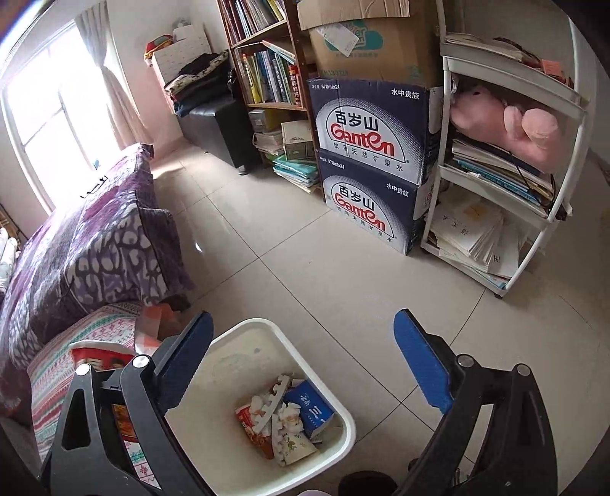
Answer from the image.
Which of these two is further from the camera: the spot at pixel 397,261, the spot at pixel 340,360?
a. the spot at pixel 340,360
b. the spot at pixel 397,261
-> b
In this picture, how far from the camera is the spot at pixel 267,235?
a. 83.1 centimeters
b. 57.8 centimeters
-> a
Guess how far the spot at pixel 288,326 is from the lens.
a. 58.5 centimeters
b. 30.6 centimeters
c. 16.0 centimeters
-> a
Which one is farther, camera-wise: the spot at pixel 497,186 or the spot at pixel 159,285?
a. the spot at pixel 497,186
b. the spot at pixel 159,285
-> b
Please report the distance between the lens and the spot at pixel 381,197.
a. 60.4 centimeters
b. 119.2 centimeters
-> a
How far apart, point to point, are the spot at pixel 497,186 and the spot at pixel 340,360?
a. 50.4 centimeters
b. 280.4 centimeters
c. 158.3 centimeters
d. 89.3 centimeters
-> a
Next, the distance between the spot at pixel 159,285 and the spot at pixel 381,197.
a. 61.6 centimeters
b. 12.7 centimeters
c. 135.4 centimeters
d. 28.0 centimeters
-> a
